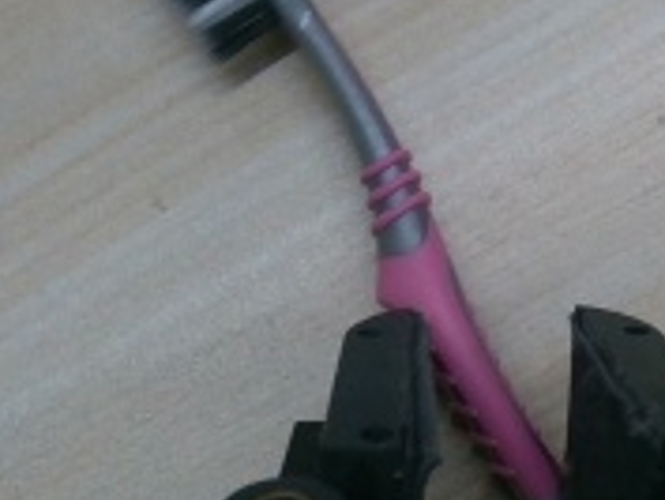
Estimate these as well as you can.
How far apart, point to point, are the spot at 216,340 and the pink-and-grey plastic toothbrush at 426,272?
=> ~3 cm
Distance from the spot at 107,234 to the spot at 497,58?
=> Around 6 cm.
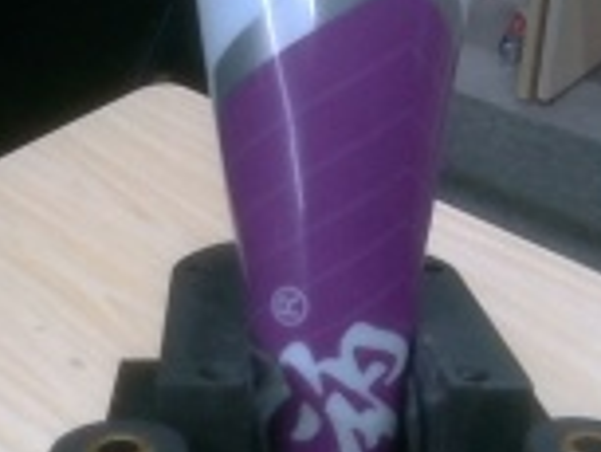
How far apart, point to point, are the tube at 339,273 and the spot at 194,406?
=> ~2 cm
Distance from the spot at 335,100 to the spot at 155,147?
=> Around 46 cm.
